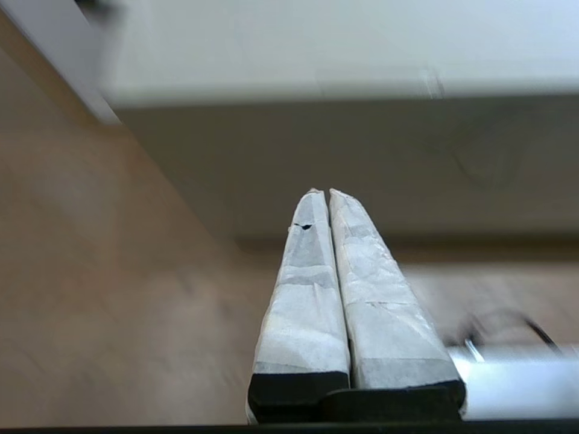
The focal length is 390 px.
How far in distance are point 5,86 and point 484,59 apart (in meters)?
1.357

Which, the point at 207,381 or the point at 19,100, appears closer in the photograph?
the point at 207,381

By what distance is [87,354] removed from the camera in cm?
89.5

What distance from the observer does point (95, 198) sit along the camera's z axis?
3.410 ft

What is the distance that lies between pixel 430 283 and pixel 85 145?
98.8cm

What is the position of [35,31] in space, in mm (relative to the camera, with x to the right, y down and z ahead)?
(-514, -376, 798)

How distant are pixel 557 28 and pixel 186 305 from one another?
0.842 meters

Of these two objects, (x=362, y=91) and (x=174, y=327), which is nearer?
(x=362, y=91)

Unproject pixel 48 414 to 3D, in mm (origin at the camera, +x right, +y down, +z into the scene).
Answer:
(-533, 437, 857)

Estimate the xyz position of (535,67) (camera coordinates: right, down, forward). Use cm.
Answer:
(24.7, -15.0, 38.9)

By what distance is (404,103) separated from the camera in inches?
15.98

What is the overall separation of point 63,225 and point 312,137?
83.1cm

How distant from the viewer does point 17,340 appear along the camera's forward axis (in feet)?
3.021

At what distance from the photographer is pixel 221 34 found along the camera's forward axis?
0.428 meters

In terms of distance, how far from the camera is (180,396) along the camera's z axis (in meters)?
0.851

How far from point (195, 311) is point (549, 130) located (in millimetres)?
770

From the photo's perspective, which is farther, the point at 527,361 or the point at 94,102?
the point at 94,102

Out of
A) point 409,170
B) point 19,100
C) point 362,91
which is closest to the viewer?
point 362,91

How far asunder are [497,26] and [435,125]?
0.388 ft

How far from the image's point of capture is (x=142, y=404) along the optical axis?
0.849 m

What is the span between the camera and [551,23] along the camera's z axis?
0.412m

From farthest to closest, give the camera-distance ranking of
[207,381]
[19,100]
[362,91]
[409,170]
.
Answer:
[19,100] > [207,381] > [409,170] > [362,91]

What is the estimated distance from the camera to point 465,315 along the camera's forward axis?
879 mm
